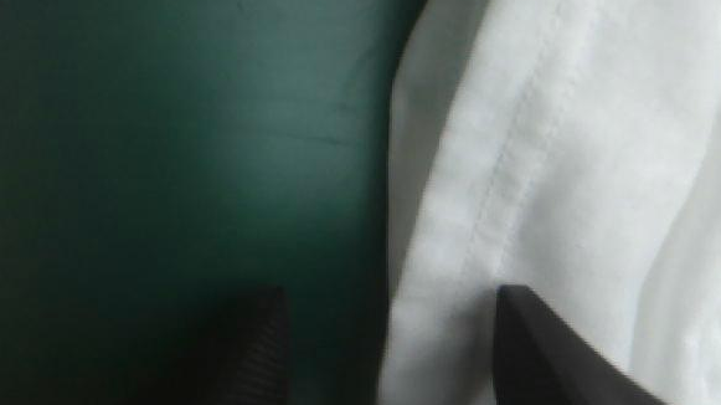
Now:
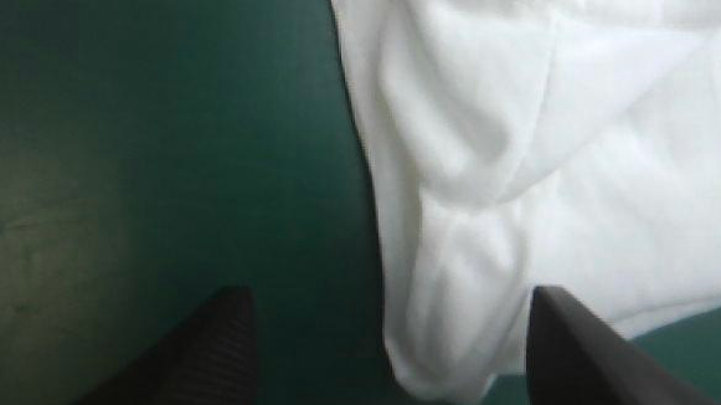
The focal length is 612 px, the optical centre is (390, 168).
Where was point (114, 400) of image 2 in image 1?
on the gripper
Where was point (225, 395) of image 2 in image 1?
on the gripper
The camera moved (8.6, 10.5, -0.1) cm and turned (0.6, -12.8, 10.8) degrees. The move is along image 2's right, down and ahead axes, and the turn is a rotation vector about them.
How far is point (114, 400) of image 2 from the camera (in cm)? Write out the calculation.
In image 1: it moves with the camera, so can't triangulate
Estimated depth ≈ 7.8 cm
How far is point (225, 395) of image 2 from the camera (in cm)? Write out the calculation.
In image 1: it moves with the camera, so can't triangulate
Estimated depth ≈ 10.1 cm
